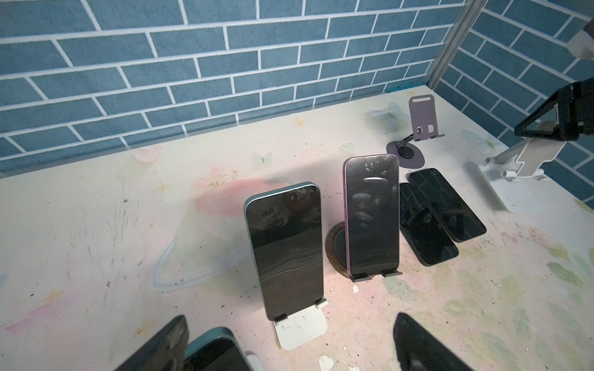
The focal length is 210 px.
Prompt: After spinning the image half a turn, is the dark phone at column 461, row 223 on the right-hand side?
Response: no

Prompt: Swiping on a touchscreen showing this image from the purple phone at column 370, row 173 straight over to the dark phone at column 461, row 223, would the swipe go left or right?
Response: right

